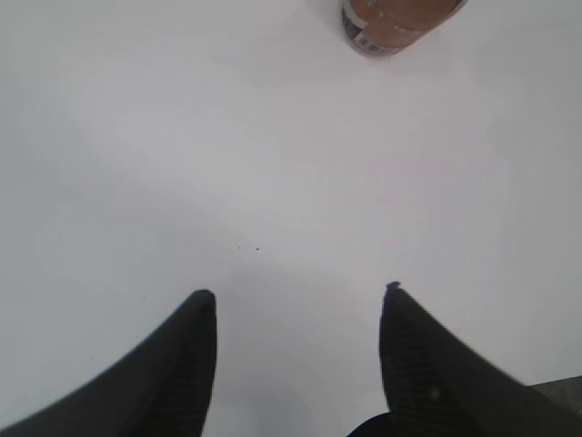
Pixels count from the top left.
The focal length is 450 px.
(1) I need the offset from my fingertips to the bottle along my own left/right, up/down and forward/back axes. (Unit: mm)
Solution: Right 50 mm / up 75 mm / forward 188 mm
